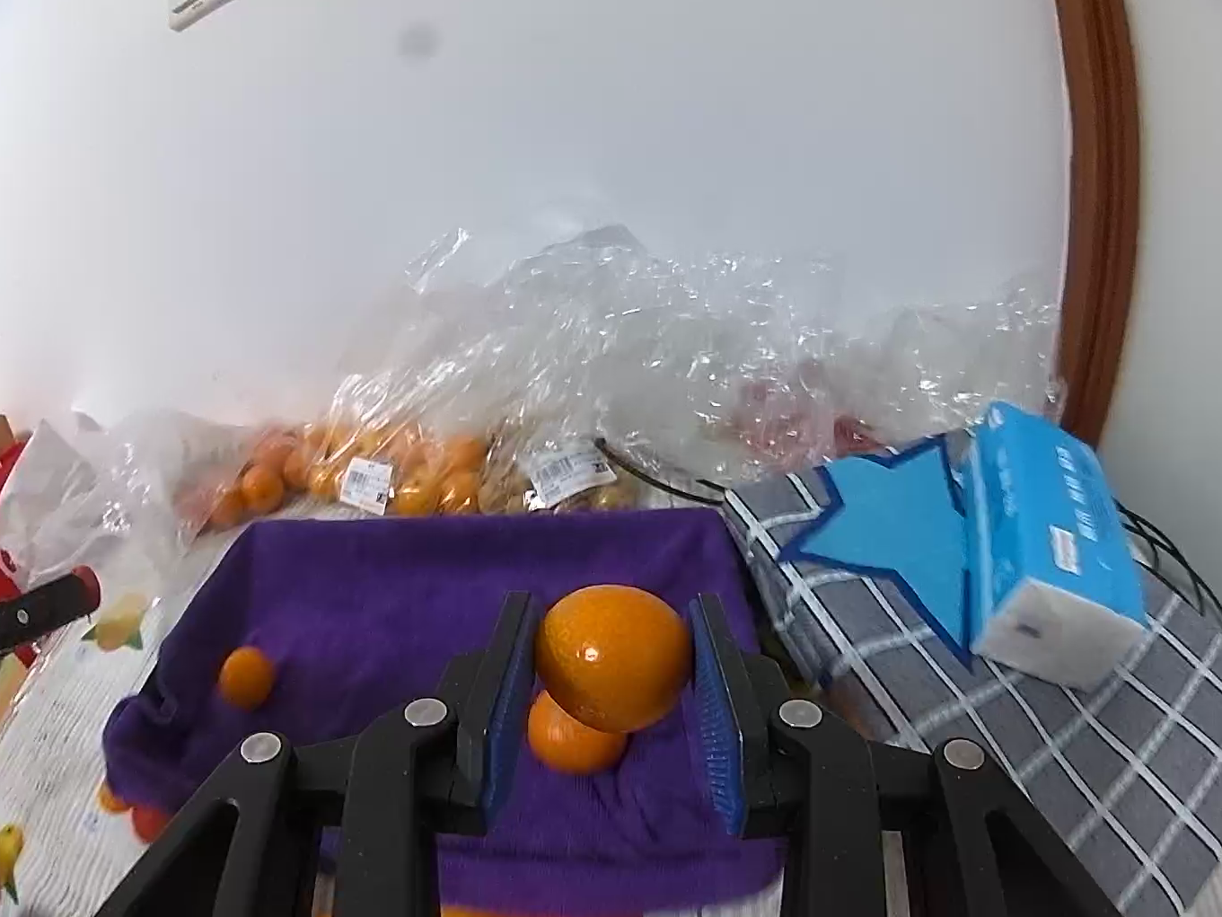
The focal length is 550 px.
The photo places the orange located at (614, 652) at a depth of 10.1cm.
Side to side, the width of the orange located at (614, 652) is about 3.1cm.
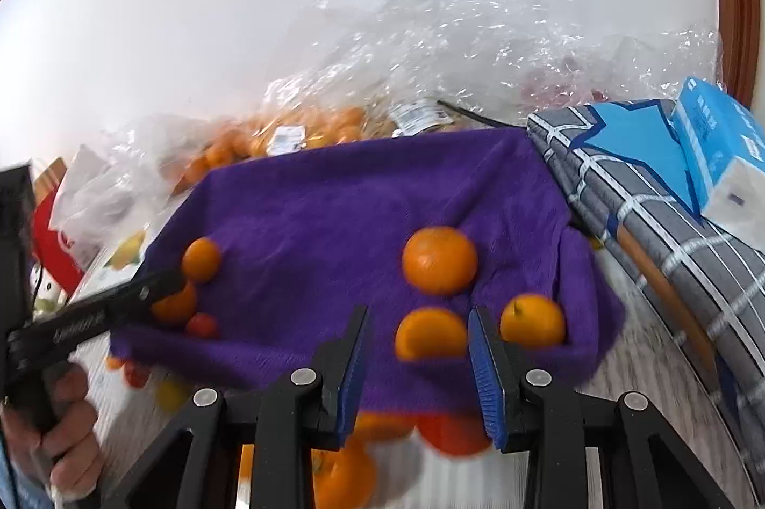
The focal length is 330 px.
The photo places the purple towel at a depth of 25.4cm.
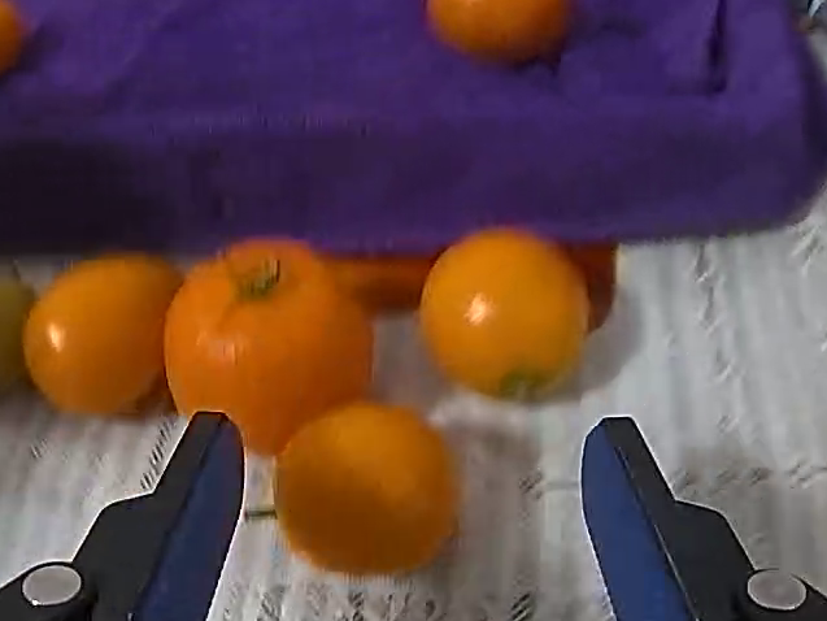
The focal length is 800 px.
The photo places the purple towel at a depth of 25.6cm.
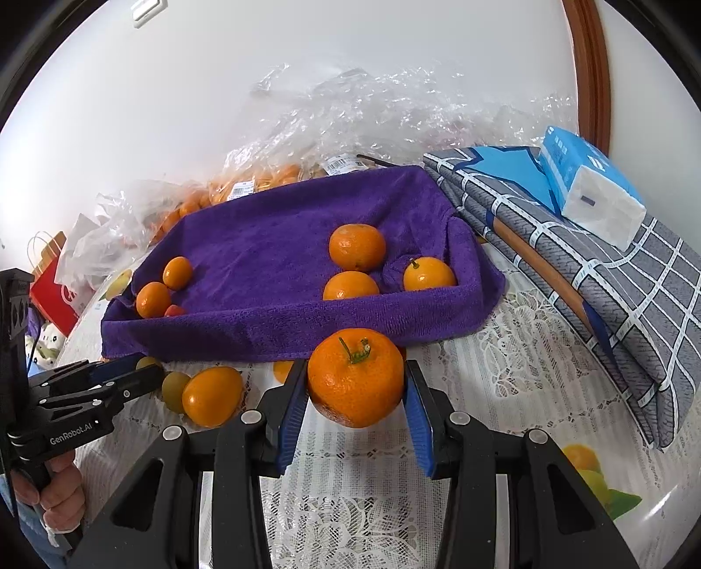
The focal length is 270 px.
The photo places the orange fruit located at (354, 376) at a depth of 10.1cm.
